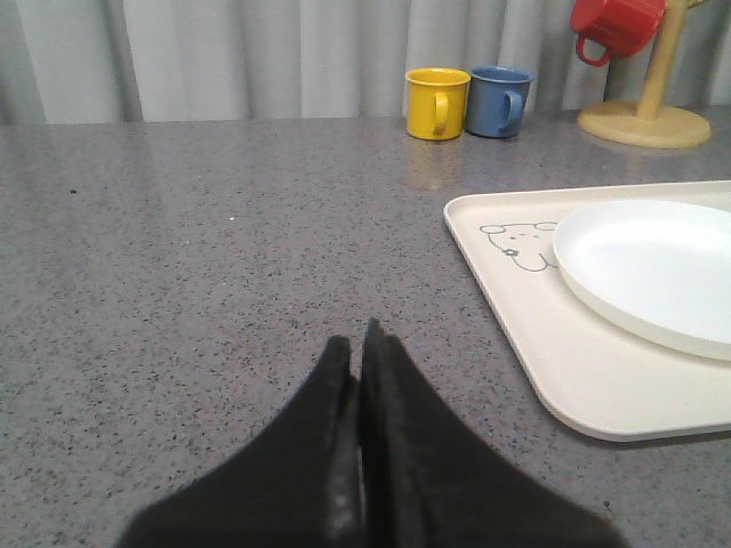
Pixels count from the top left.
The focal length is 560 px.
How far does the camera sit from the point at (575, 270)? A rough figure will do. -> ~0.42 m.
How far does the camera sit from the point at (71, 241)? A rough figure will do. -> ~0.46 m.
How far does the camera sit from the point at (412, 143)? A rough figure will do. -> ~0.67 m.
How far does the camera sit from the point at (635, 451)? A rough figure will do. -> ~0.28 m.
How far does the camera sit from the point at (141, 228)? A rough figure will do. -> ~0.48 m.
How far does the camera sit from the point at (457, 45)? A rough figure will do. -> ~0.73 m.
